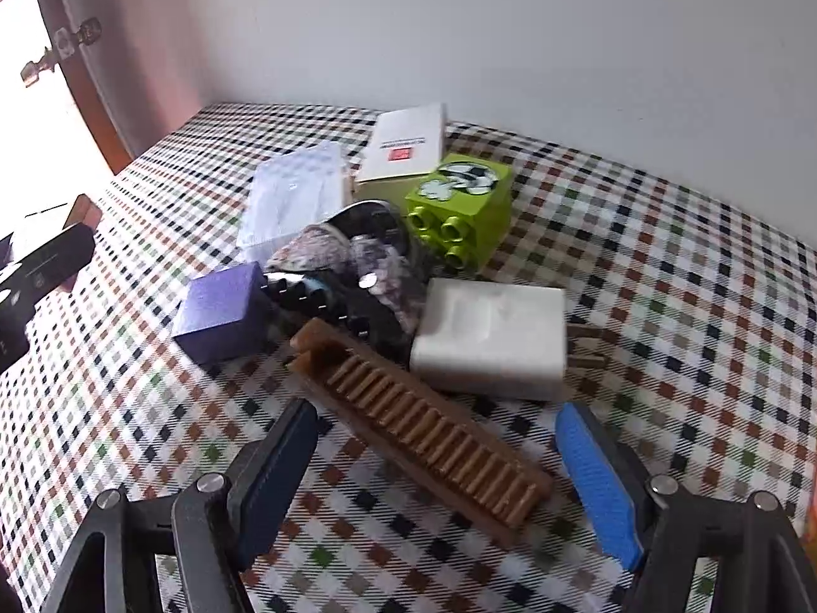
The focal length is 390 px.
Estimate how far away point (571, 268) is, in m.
0.162
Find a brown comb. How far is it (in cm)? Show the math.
Position in the image: (428, 434)
Edge pixels: (389, 459), (438, 394)
Span in pixels = sqrt((438 - 389)^2 + (459 - 394)^2) = 81 px
True span: about 2.4 cm
Distance = focal length * true span / span in pixels = 390 * 2.4 / 81 = 11.6 cm
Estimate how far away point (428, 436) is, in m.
0.107
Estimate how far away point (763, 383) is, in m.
0.113
